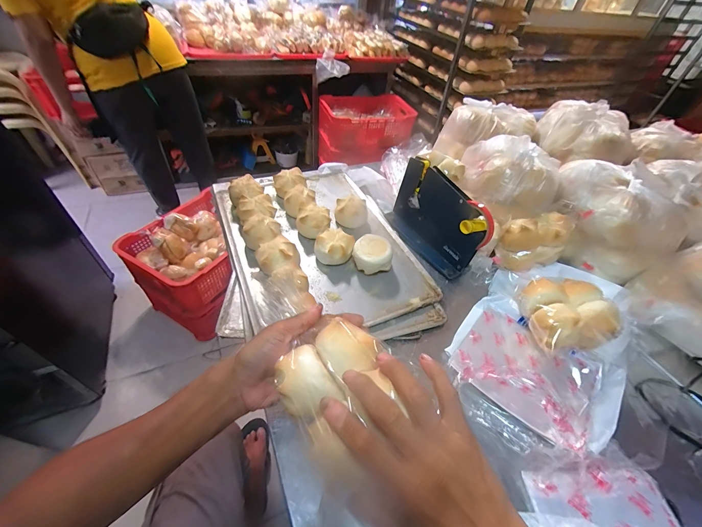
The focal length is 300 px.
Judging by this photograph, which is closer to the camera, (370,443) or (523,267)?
(370,443)

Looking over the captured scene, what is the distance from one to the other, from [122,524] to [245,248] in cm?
82.0

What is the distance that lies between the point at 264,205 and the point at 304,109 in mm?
1453

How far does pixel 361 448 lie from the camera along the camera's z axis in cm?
20.8

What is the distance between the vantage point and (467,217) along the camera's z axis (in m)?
0.534

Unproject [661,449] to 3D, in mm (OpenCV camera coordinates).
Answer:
(405, 243, 385)

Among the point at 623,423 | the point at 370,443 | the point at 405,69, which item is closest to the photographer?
the point at 370,443

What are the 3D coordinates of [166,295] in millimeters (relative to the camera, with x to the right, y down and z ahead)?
(-713, 123, 1139)

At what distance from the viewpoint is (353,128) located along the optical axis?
1.598 m

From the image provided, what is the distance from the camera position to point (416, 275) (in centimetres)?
56.7

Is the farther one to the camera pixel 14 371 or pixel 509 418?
pixel 14 371

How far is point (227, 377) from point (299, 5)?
6.841 ft

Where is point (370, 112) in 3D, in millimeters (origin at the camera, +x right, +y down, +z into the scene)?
(122, -936, 1837)

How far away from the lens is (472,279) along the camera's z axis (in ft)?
1.961

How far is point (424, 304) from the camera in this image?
52.4cm

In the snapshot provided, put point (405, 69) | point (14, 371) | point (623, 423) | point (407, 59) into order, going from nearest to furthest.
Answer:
point (623, 423)
point (14, 371)
point (407, 59)
point (405, 69)

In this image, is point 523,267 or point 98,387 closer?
point 523,267

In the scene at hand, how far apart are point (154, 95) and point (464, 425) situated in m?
1.579

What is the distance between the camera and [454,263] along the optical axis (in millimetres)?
589

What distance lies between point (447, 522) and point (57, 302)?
4.009 ft

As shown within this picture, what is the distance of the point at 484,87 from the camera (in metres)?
1.585

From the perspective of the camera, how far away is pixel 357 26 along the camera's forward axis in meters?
1.784

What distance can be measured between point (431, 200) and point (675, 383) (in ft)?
1.586
